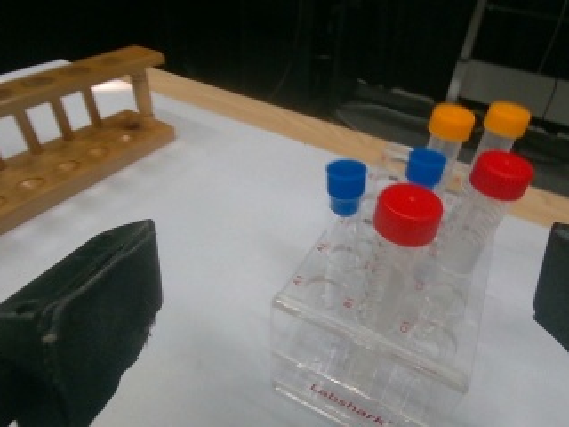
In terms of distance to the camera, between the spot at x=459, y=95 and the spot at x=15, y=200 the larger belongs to the spot at x=459, y=95.
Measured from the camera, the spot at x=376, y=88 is 2.16 metres away.
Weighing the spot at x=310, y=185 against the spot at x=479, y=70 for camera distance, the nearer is the spot at x=310, y=185.
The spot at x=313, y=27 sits 1.49 metres from the camera.
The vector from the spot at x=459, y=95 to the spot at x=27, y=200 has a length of 1.62 metres.
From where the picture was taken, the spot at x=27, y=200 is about 0.29 metres away.
